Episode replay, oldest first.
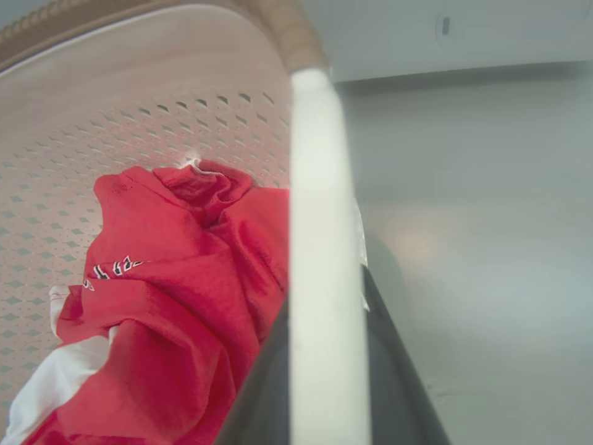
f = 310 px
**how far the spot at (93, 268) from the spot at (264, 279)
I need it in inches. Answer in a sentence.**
My estimate is 4.0 inches.

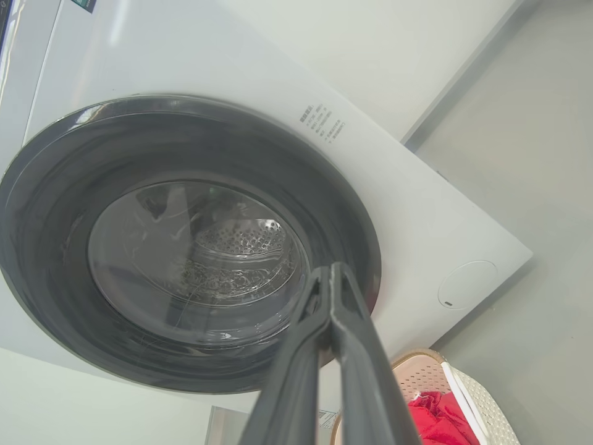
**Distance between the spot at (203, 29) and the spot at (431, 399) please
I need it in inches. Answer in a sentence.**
I get 23.3 inches.

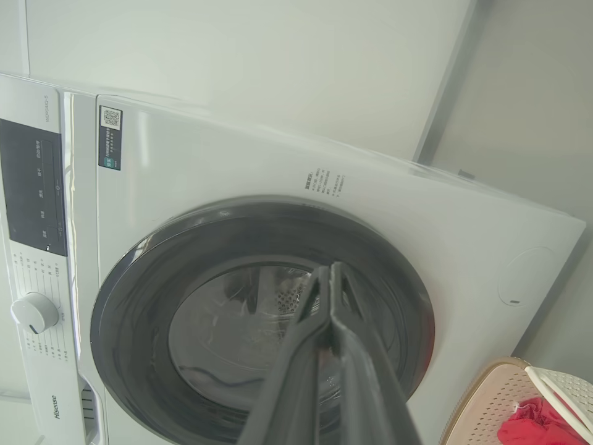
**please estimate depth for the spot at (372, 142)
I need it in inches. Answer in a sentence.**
The depth is 35.0 inches.

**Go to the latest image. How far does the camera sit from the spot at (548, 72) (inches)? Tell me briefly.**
21.0 inches.

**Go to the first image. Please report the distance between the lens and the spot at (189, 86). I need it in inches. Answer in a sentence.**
Its depth is about 6.2 inches.

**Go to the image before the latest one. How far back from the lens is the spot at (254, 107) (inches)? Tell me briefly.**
12.1 inches, roughly.

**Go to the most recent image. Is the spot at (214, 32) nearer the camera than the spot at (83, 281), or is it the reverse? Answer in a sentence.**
The spot at (83, 281) is closer.

